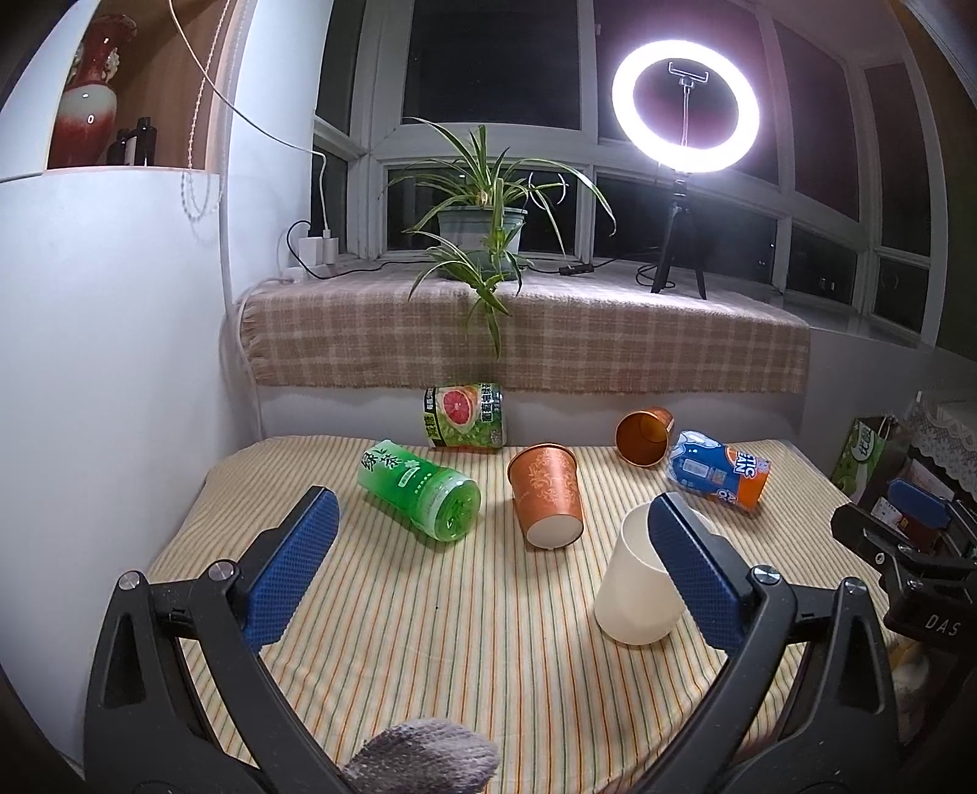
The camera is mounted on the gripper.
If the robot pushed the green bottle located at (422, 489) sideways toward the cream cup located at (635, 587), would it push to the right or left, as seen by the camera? right
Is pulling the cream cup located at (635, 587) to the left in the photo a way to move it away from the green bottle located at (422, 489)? no
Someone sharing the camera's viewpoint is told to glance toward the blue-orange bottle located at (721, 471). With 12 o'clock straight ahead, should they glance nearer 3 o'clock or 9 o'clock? 3 o'clock
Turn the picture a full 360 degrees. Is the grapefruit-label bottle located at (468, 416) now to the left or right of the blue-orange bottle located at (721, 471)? left
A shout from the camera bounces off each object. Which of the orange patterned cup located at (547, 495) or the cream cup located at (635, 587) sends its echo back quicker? the cream cup
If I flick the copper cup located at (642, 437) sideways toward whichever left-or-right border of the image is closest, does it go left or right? right
